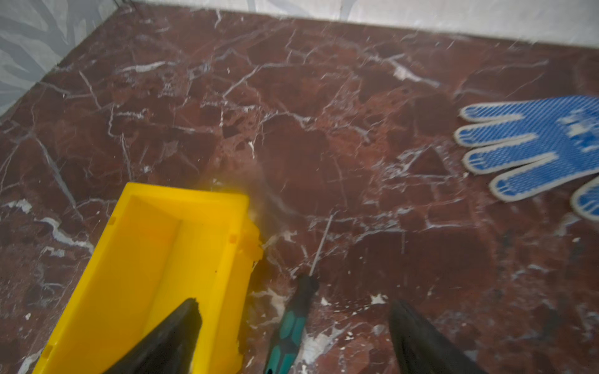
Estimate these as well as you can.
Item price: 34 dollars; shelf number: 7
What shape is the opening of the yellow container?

Rectangular

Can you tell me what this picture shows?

A yellow bin, a dark-handled screwdriver and a blue and white glove lie on a reddish-brown marbled surface with pale veins.

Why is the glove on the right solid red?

The glove isn't red; it is blue and white.

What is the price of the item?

The item costs 34 dollars.

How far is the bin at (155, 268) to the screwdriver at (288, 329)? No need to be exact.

16 cm

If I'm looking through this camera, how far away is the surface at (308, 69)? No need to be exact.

34 cm

